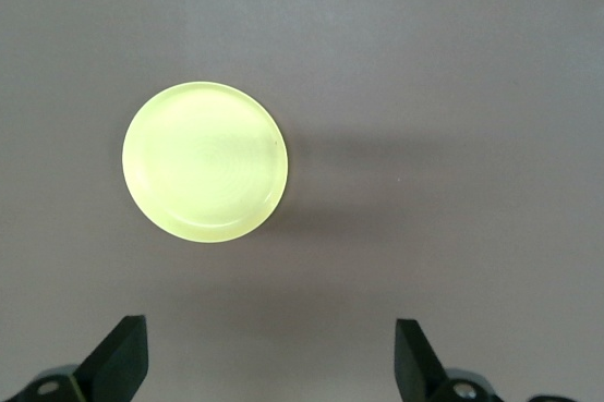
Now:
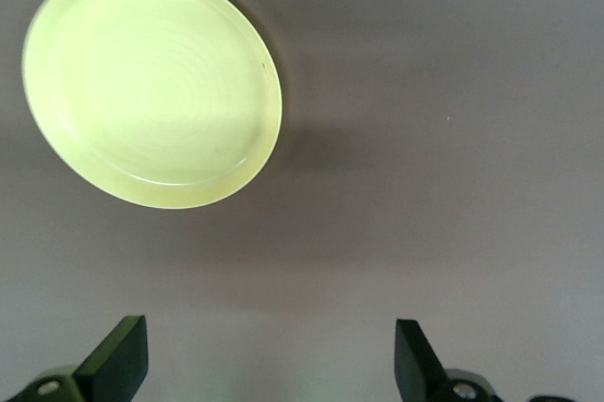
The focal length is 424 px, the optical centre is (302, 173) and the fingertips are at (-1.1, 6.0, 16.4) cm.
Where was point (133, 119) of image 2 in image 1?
[185, 176]
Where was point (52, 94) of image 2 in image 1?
[136, 156]
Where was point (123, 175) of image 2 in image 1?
[170, 216]
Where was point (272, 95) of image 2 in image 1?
[280, 162]
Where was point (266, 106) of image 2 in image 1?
[276, 170]
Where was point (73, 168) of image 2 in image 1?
[139, 206]
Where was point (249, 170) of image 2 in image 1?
[260, 216]
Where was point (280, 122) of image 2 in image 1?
[285, 182]
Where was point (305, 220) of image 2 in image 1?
[299, 258]
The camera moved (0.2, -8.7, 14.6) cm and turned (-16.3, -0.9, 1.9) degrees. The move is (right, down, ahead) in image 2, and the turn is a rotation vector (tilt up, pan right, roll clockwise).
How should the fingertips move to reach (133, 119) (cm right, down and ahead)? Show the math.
Match in image 1: (185, 176)
Lens distortion: small
Corrected for the turn = (185, 176) rotated by (16.3, 0.9, -1.9) degrees = (186, 57)
Parallax in y = 57 - 119 = -62 px
Pixels from centre = 57 - 173 = -116 px
Depth = (focal length * move down - pixels from centre * move ahead) / parallax = (424 * (-8.7) - (-116) * 14.6) / (-62) = (-3688.8 - (-1693.6)) / (-62) = -1995.2 / (-62) = 32.2 cm
Right of the camera ≈ -13.0 cm
Down from the camera ≈ -4.2 cm
From the fingertips = (right, down, depth) - fingertips = (-13.0, -4.2, 32.2) - (-1.1, 6.0, 16.4) = (-11.9, -10.2, 15.8) cm
Would closing now pinch that exact spot? no
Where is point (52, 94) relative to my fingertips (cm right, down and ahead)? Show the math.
Match in image 1: (136, 156)
Lens distortion: small
Corrected for the turn = (136, 156) rotated by (16.3, 0.9, -1.9) degrees = (133, 37)
Parallax in x = 133 - 52 = 81 px
Pixels from centre = 133 - 302 = -169 px
Depth = (focal length * move right - pixels from centre * move ahead) / parallax = (424 * 0.2 - (-169) * 14.6) / 81 = (84.8 - (-2467.4)) / 81 = 2552.2 / 81 = 31.5 cm
Right of the camera ≈ -18.8 cm
Down from the camera ≈ -6.0 cm
From the fingertips = (right, down, depth) - fingertips = (-18.8, -6.0, 31.5) - (-1.1, 6.0, 16.4) = (-17.7, -12.0, 15.1) cm
Would closing now pinch that exact spot? no
